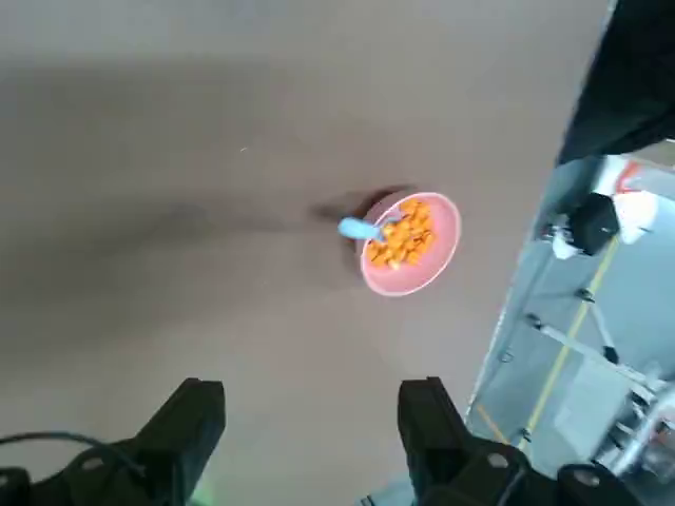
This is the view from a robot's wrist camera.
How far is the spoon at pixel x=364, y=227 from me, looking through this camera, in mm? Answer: Somewhere near 396mm.
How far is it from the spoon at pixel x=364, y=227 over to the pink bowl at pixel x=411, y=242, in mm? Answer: approx 140mm
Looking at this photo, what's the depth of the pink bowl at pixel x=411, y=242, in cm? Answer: 51.8cm or so.
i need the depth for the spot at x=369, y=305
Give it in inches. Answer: Depth: 22.5in.
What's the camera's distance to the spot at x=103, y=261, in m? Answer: I'd estimate 0.375m.
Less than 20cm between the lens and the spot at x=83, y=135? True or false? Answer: False
